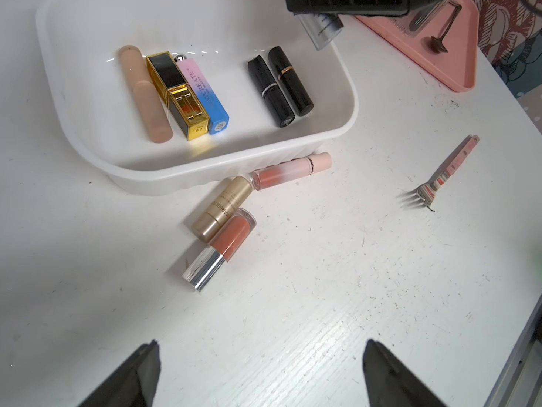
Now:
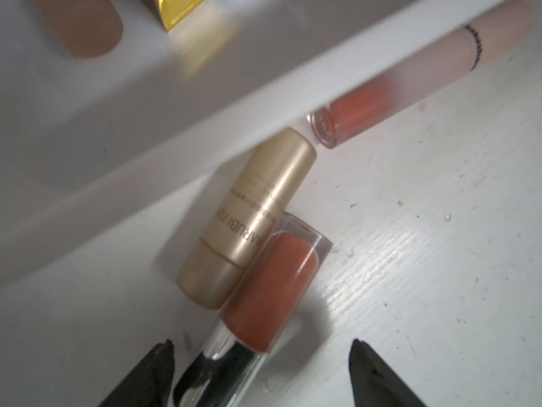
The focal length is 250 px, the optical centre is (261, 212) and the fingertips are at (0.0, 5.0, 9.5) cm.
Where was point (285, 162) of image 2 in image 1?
[241, 188]
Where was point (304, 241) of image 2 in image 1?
[246, 219]
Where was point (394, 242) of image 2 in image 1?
[285, 235]
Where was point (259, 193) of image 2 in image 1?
[230, 197]
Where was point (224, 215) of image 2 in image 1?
[215, 203]
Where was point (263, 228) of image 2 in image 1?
[230, 211]
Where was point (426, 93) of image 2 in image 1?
[294, 177]
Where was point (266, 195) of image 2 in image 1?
[233, 198]
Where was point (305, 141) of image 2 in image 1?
[248, 183]
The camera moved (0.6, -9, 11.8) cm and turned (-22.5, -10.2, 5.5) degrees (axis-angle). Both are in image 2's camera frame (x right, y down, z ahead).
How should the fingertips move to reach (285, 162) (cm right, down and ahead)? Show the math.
Same point in image 1: (241, 188)
Lens distortion: small
Without the rotation = (241, 188) rotated by (22.5, 10.2, -5.5) degrees = (279, 79)
Parallax in y = 79 − 162 = -83 px
Pixels from centre = 79 − 212 = -133 px
Depth = (focal length × move down − pixels from centre × move ahead) / parallax = (250 × (-9) − (-133) × 11.8) / (-83) = (-2250 − (-1569.4)) / (-83) = -680.6 / (-83) = 8.2 cm
Right of the camera = (x − centre x) × depth / focal length = (285 − 261) × 8.2 / 250 = 0.8 cm
Down from the camera = (y − centre y) × depth / focal length = (162 − 212) × 8.2 / 250 = -1.6 cm
From the fingertips = (right, down, depth) − fingertips = (0.8, -1.6, 8.2) − (0.0, 5.0, 9.5) = (0.8, -6.6, -1.3) cm
Between the fingers? no
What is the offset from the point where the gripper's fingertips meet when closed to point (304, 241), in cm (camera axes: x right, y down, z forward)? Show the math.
Same point in image 1: (246, 219)
Lens distortion: small
Without the rotation = (246, 219) rotated by (22.5, 10.2, -5.5) degrees = (287, 115)
Parallax in y = 115 − 241 = -126 px
Pixels from centre = 115 − 212 = -97 px
Depth = (focal length × move down − pixels from centre × move ahead) / parallax = (250 × (-9) − (-97) × 11.8) / (-126) = (-2250 − (-1144.6)) / (-126) = -1105.4 / (-126) = 8.8 cm
Right of the camera = (x − centre x) × depth / focal length = (304 − 261) × 8.8 / 250 = 1.5 cm
Down from the camera = (y − centre y) × depth / focal length = (241 − 212) × 8.8 / 250 = 1.0 cm
From the fingertips = (right, down, depth) − fingertips = (1.5, 1.0, 8.8) − (0.0, 5.0, 9.5) = (1.5, -4.0, -0.7) cm
Between the fingers? no
